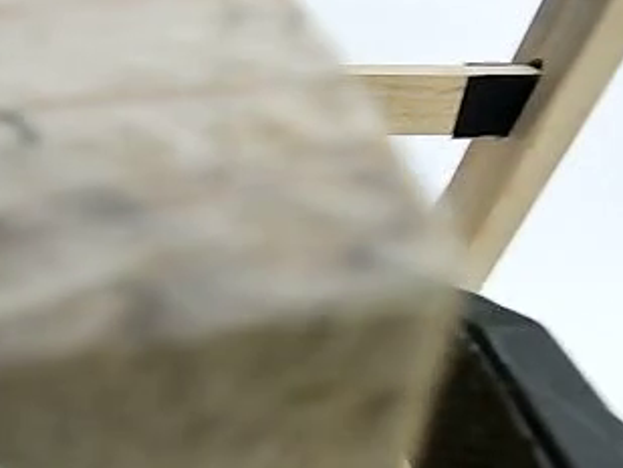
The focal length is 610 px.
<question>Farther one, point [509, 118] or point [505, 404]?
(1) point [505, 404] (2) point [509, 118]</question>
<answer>2</answer>
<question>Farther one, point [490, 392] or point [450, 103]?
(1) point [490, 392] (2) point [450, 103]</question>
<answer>2</answer>
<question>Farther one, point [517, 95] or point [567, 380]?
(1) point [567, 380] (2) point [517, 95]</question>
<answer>2</answer>
